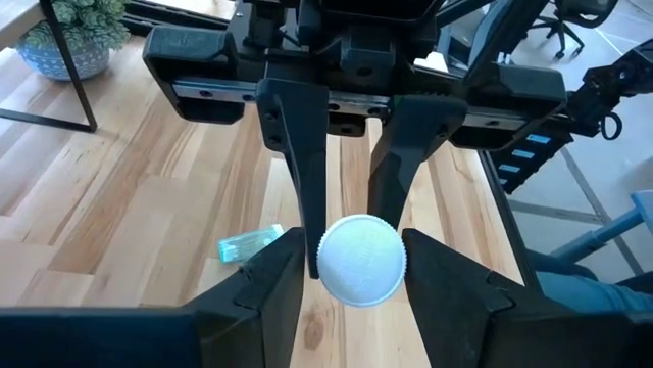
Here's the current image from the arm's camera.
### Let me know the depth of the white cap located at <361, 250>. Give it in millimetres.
93 mm

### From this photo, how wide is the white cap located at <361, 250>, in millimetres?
25 mm

